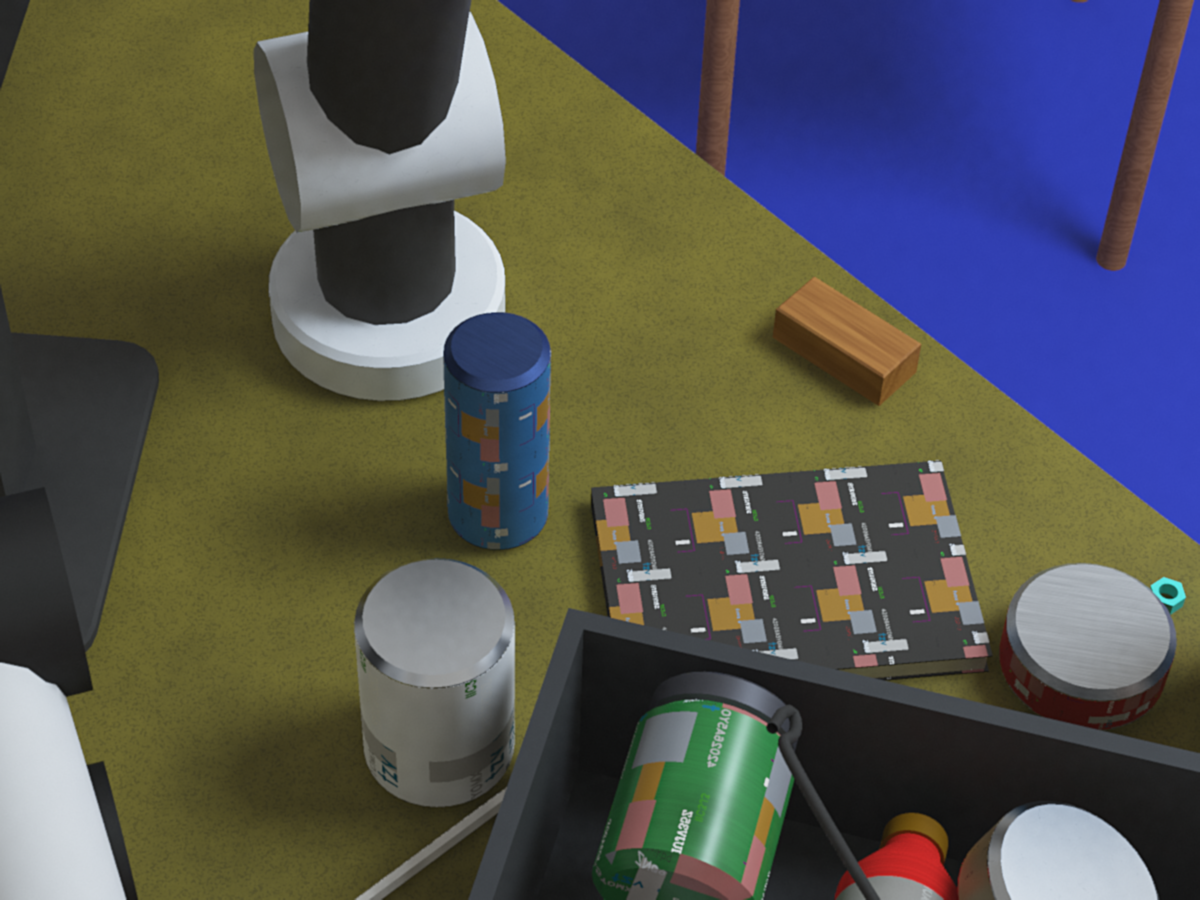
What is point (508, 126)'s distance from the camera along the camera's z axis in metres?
1.575

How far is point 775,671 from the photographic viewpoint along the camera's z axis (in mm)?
1175

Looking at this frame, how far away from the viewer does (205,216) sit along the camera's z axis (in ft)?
4.984

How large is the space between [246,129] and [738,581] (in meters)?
0.448

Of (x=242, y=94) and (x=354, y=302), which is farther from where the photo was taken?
(x=242, y=94)

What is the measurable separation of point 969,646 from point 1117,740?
0.169 m

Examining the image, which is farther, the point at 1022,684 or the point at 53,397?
the point at 53,397

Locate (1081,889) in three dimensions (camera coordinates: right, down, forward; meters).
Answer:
(0.206, 0.188, 1.110)

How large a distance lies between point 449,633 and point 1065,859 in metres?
0.295

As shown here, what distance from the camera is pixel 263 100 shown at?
136.0 cm

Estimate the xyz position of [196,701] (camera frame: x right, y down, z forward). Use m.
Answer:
(-0.202, 0.126, 1.301)

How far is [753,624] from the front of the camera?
1322mm

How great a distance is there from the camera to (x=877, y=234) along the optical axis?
2.440 m

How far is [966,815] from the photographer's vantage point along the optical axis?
4.000 ft

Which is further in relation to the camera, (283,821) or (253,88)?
(253,88)

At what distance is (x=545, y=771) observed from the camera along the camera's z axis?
116.7cm

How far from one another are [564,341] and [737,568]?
19.3cm
